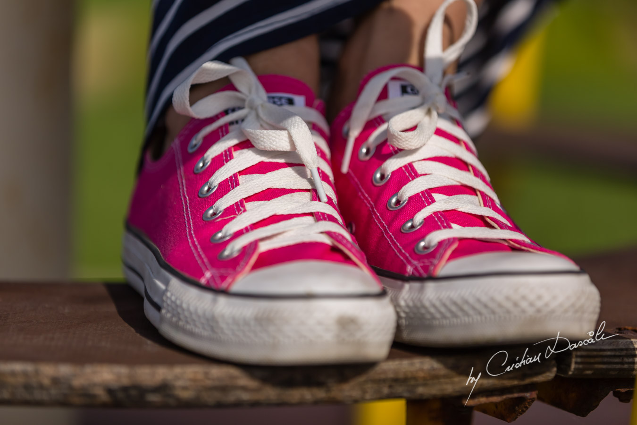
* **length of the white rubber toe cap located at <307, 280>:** 5.9 centimetres
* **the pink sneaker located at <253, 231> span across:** 10.1 centimetres
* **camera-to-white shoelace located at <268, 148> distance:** 39.4 centimetres
